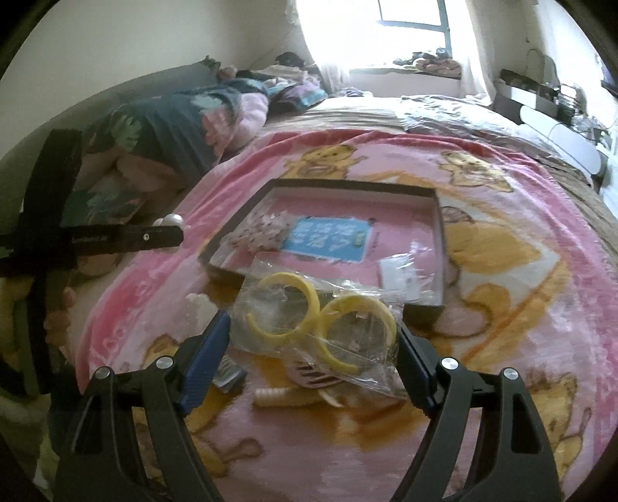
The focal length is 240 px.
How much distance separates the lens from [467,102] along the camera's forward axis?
3.746ft

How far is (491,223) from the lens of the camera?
0.997 ft

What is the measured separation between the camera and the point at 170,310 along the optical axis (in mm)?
286

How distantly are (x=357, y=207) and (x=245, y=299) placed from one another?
0.31 m

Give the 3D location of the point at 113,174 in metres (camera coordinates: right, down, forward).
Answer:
(-0.556, -0.228, 0.486)

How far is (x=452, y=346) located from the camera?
0.19 metres

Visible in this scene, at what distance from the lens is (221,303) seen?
284 millimetres

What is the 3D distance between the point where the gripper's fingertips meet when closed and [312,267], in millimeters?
175

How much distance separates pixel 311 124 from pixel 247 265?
0.83 meters

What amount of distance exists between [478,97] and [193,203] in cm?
284.6

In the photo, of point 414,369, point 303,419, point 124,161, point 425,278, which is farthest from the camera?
point 124,161

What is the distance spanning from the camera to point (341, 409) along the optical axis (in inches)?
6.62

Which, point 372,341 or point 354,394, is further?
point 354,394

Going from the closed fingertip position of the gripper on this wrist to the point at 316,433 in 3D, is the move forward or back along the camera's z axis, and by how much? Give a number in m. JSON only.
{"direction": "forward", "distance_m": 0.025}

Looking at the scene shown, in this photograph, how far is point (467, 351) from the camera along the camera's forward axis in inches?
7.17

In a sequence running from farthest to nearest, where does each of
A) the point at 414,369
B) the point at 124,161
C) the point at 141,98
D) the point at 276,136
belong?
the point at 141,98, the point at 276,136, the point at 124,161, the point at 414,369

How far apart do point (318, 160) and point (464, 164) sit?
0.37m

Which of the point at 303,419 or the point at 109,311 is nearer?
the point at 303,419

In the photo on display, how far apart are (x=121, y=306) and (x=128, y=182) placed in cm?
38.5

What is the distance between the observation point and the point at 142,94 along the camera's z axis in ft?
3.36

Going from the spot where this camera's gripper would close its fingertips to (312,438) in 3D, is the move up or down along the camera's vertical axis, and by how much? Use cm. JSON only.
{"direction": "down", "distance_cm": 11.5}

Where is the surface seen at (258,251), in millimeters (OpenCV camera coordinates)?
(-69, -3, 340)

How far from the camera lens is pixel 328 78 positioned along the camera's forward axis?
2040 mm

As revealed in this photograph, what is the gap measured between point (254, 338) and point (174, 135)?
55.3 cm

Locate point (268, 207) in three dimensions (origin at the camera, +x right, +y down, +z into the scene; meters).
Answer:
(-0.071, -0.086, 0.428)

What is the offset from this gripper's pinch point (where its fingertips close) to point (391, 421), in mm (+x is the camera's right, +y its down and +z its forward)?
(70, 103, 22)

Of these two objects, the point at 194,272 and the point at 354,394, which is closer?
the point at 354,394
